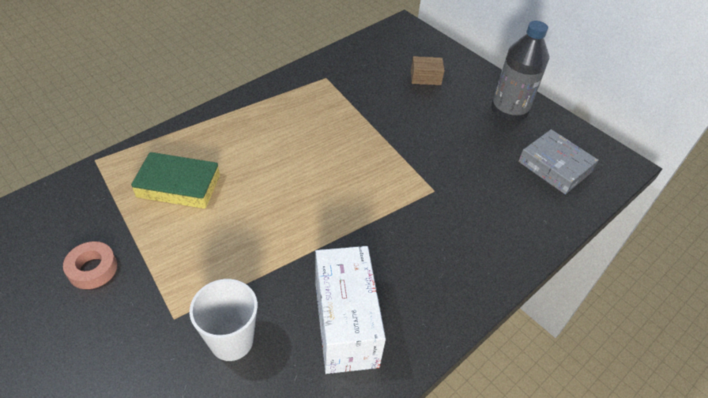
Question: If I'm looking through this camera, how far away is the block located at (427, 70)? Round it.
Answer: 100 cm

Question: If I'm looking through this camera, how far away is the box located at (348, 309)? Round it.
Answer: 63 cm

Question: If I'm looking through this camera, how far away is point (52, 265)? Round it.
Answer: 73 cm

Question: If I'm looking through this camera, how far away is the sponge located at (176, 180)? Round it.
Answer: 80 cm

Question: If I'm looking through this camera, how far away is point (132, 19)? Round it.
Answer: 226 cm

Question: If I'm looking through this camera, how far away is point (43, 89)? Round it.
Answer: 196 cm

